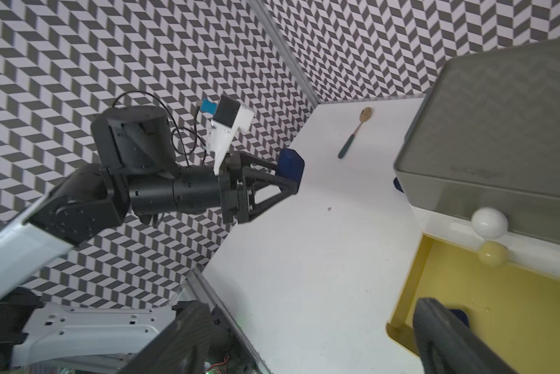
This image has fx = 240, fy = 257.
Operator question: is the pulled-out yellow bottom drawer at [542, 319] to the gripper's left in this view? No
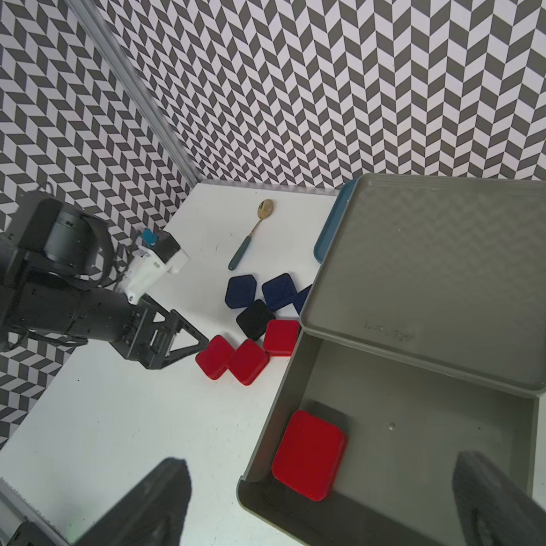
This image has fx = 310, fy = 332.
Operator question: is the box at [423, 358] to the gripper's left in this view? No
